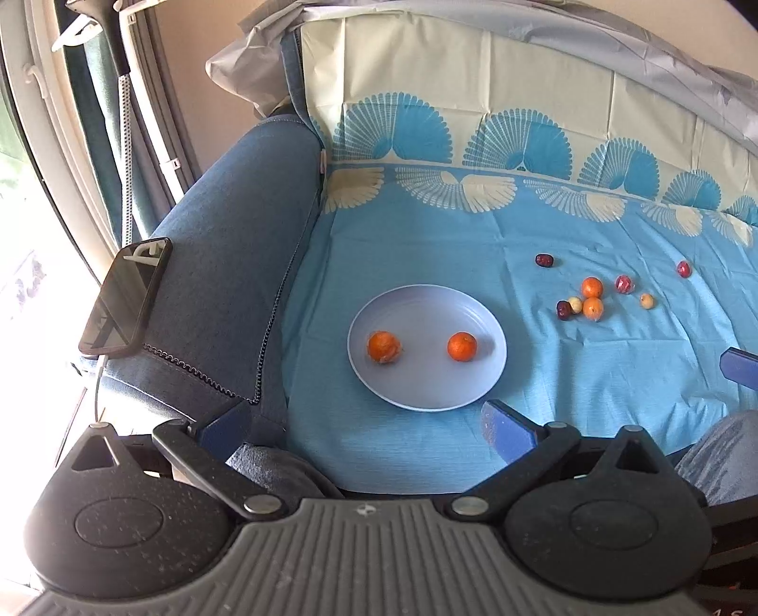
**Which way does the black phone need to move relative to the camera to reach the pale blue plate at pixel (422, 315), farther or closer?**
Farther.

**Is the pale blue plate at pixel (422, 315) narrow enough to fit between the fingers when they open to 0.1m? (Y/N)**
N.

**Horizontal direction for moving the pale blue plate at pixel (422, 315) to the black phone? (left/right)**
Left.

